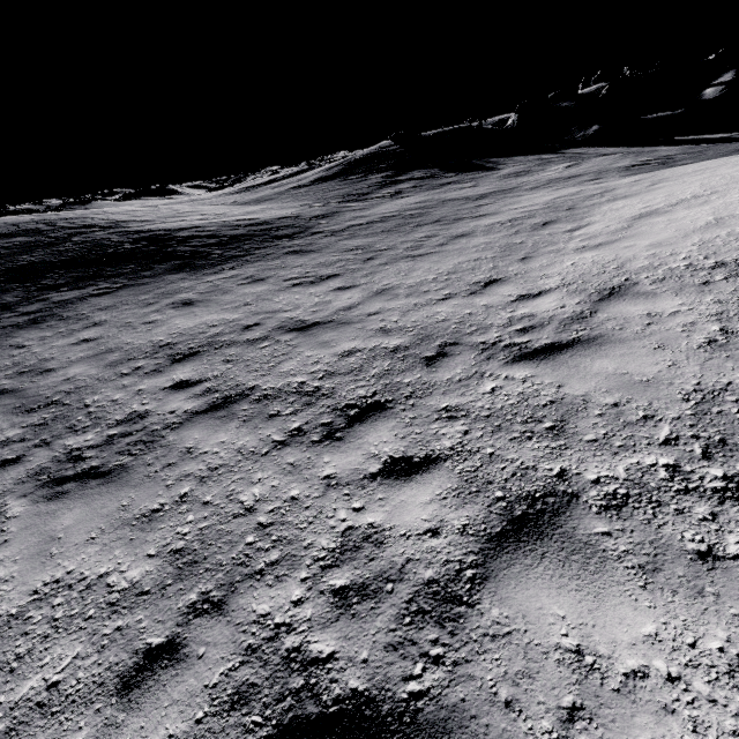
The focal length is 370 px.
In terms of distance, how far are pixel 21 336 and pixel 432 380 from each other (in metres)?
10.4

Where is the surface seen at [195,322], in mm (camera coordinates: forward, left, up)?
(8109, 3814, 1026)

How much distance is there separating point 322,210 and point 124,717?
18483 mm

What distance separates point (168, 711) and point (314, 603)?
3.27 ft

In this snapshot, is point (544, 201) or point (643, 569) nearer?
point (643, 569)

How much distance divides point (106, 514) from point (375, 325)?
14.6ft

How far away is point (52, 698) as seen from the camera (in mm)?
2396

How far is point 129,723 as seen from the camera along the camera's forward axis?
86.7 inches

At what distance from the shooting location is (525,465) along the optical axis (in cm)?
318

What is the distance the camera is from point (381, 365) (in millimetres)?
5238

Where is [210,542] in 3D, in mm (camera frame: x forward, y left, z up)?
(3211, 1380, -1500)

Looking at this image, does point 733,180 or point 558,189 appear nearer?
point 733,180

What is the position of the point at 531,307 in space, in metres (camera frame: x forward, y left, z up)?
(5.75, -2.52, 0.96)

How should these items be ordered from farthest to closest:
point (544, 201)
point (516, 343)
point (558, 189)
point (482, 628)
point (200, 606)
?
point (558, 189)
point (544, 201)
point (516, 343)
point (200, 606)
point (482, 628)

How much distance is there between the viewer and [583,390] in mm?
3727

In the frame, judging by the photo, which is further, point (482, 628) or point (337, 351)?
point (337, 351)

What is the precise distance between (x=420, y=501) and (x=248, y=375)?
12.0 ft

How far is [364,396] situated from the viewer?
468 centimetres

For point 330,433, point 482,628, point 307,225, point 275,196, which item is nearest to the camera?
point 482,628

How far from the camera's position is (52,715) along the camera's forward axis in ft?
7.59

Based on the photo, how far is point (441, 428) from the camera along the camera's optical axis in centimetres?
388

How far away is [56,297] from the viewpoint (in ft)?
37.2

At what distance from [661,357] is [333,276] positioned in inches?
282
